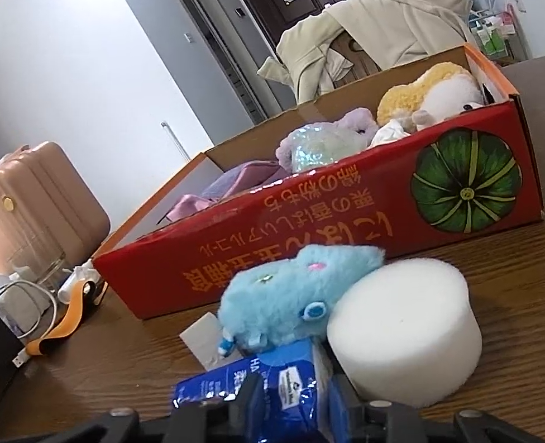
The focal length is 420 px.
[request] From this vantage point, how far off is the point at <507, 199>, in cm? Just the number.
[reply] 18.9
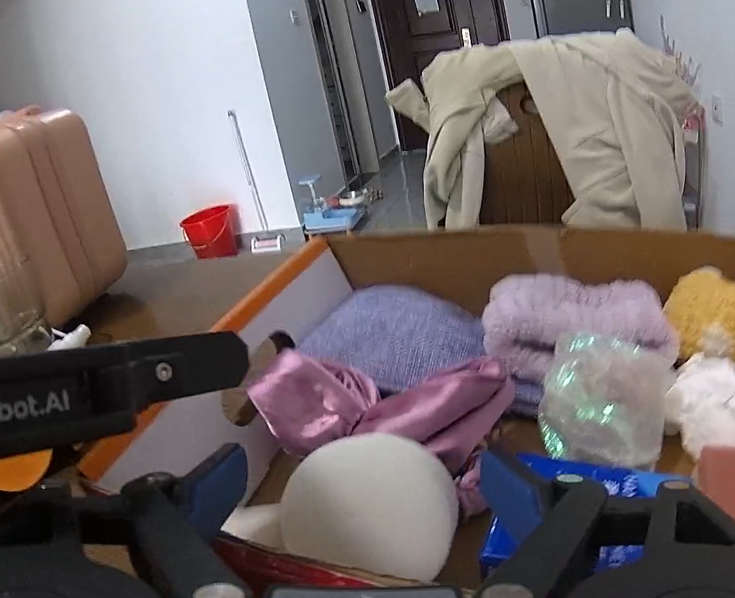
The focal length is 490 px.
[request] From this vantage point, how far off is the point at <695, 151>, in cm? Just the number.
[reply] 145.6
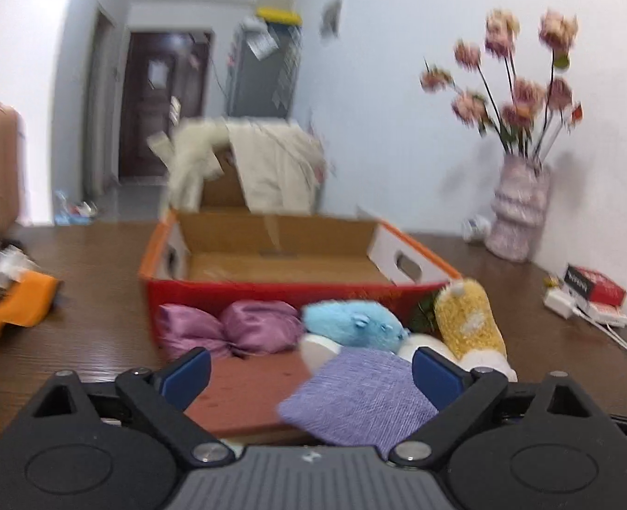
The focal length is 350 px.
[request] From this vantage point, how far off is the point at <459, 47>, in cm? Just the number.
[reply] 64.6
